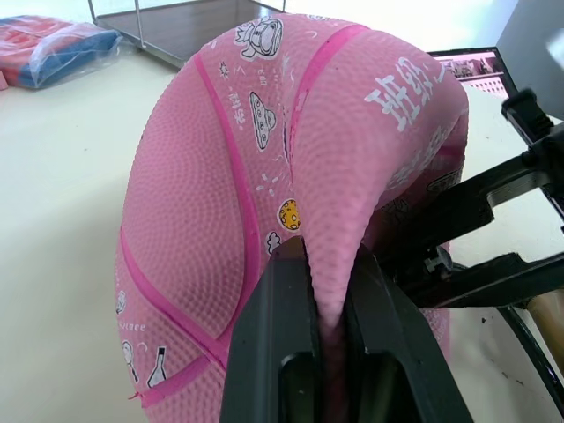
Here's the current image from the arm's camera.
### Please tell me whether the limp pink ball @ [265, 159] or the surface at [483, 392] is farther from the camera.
surface at [483, 392]

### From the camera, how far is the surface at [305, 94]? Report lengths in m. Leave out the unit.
0.077

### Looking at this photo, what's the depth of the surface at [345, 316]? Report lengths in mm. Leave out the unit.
63

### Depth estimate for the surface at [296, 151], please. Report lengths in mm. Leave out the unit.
74

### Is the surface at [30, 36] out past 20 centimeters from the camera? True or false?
True.

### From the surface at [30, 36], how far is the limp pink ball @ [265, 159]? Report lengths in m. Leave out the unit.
0.394

